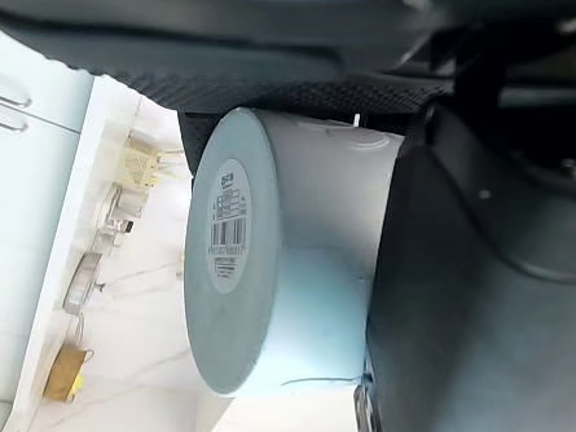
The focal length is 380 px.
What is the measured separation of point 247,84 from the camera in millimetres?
76

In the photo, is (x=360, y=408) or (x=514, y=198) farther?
(x=360, y=408)

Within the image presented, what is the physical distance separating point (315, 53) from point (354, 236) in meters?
0.03

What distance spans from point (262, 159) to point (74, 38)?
1.39 inches

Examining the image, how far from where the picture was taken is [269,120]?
3.10 inches

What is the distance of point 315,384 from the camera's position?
0.07 metres

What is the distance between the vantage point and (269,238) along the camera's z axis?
0.07 meters

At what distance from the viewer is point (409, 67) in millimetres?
64

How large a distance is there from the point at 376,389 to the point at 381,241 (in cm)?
2.6

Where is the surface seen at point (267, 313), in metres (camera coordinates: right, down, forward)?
(-0.004, 0.017, 0.068)

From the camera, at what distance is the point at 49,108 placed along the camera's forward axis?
84.0 centimetres

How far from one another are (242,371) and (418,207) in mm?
45

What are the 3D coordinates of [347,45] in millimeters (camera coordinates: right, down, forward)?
(8, -23, 52)

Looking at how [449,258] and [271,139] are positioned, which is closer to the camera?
[449,258]

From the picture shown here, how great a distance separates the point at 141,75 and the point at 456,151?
0.05 metres

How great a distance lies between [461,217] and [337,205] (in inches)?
1.09

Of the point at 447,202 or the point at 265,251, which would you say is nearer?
the point at 447,202

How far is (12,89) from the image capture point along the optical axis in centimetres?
80.8

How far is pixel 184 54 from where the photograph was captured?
0.181 feet

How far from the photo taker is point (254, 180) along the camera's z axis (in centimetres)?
7.7

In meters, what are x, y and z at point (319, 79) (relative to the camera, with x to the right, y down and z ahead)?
(0.005, -0.022, 0.061)
